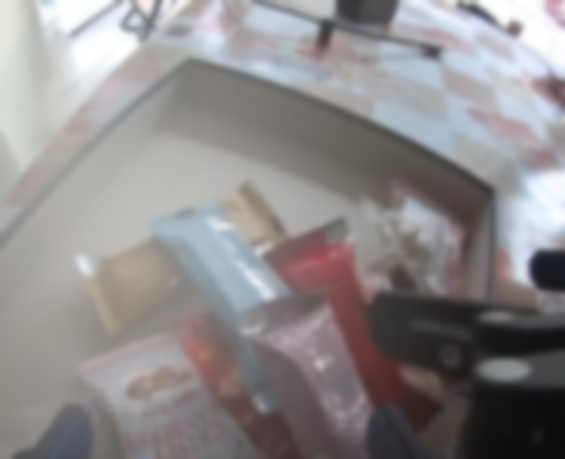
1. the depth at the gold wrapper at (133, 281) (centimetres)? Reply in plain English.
Estimated at 15.9 cm.
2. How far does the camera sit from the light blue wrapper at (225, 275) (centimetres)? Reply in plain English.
Roughly 14.7 cm.
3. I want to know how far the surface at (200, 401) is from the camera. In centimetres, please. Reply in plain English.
It's roughly 12.8 cm from the lens.
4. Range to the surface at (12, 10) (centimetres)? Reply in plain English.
I'd say 66.5 cm.
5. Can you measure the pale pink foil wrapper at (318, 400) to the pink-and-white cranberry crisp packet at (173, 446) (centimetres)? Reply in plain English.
It's about 5.2 cm.
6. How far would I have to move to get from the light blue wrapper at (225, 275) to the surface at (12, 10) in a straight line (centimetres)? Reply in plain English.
Looks like 92.8 cm.
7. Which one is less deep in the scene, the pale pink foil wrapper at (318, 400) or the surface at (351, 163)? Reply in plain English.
I'd say the pale pink foil wrapper at (318, 400).
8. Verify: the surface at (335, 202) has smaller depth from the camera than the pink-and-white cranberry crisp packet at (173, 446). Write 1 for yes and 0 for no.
0
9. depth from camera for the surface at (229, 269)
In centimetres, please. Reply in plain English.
It's about 15.0 cm away.
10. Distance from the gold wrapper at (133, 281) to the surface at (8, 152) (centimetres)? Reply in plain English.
About 56.6 cm apart.
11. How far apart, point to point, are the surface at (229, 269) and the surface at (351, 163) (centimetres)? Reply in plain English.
12.5 cm
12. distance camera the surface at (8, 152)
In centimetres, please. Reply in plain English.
54.8 cm, roughly.
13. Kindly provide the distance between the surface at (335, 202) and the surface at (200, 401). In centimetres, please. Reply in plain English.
approx 13.7 cm
